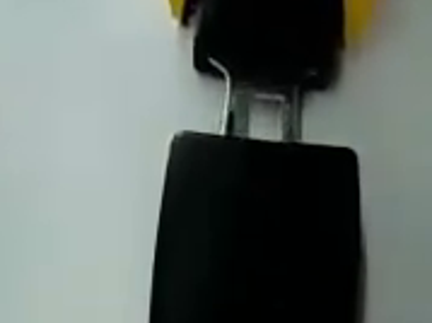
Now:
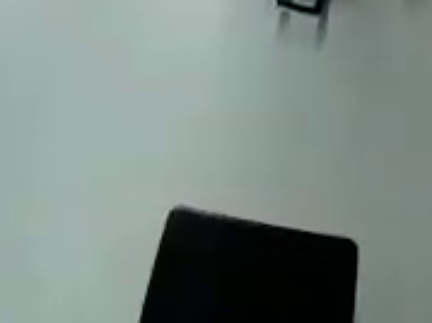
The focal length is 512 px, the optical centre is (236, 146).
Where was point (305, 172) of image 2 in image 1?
[2, 26]
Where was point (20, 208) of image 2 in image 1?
out of view
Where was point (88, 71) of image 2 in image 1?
out of view
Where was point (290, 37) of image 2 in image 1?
out of view
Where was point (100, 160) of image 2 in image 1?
out of view
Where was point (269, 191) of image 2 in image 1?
out of view
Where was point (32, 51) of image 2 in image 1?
out of view
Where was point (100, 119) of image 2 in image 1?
out of view
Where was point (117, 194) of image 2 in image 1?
out of view
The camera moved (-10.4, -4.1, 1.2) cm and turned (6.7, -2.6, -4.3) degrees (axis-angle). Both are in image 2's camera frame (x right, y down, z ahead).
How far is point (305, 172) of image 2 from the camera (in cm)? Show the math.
Match in image 1: (2, 26)
Lens distortion: too large to triangulate
Estimated depth ~ 17.7 cm
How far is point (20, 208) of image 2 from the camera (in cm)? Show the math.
Match in image 1: out of view, so can't triangulate
Estimated depth ~ 15.9 cm
